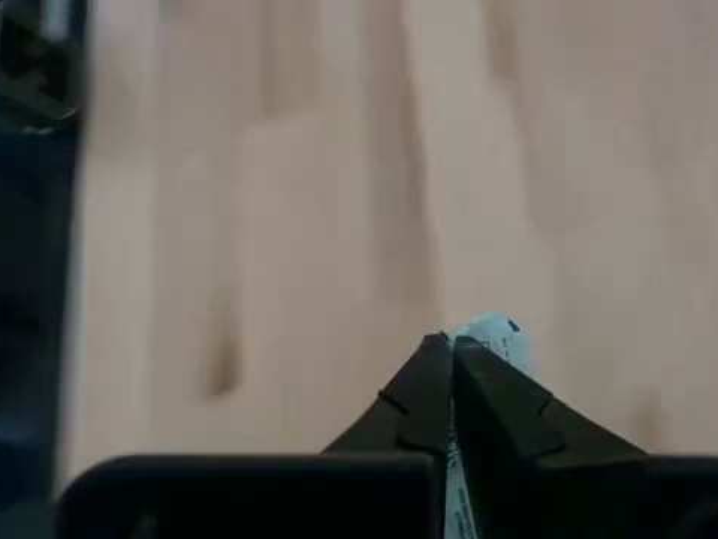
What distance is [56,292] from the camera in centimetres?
25.5

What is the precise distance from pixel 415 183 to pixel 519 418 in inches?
6.21

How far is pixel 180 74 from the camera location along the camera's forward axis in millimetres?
262

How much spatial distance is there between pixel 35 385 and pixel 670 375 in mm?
283

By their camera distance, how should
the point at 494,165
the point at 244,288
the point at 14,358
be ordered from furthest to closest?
the point at 14,358, the point at 244,288, the point at 494,165

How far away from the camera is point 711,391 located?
0.164 metres

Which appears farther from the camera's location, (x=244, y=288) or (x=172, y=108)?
(x=172, y=108)

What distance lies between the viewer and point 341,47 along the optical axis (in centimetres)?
23.8

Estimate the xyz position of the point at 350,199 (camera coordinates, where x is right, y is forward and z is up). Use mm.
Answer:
(-3, 220, 31)

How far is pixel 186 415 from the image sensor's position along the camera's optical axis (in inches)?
8.71

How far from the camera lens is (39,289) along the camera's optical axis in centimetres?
25.8

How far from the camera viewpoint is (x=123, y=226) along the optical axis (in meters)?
0.252

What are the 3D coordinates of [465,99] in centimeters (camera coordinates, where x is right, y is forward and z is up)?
(4.8, 21.4, 7.6)

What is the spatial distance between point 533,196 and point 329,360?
0.359 feet

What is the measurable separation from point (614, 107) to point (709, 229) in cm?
6.3

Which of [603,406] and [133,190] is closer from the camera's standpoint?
[603,406]

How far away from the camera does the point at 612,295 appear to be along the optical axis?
0.591 feet

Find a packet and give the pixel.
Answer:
[492, 336]
